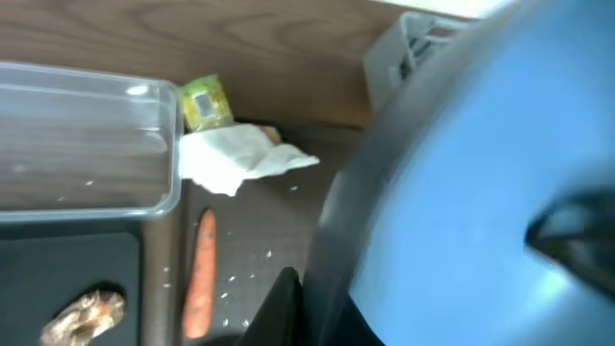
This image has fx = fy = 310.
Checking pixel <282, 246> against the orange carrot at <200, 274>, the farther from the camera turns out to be pixel <282, 246>.
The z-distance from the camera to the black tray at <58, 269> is 310 mm.
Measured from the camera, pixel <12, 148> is 325 mm away.
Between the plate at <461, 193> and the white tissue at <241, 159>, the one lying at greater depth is the white tissue.
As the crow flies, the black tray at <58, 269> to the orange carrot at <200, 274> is 137 mm.
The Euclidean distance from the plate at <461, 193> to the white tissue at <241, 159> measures 292 mm.
